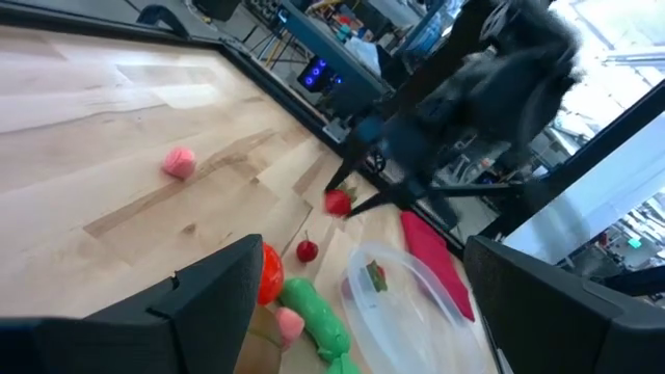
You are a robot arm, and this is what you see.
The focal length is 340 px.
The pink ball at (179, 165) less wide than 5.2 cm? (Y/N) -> Y
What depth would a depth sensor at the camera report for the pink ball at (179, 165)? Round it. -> The camera depth at the pink ball at (179, 165) is 36 cm.
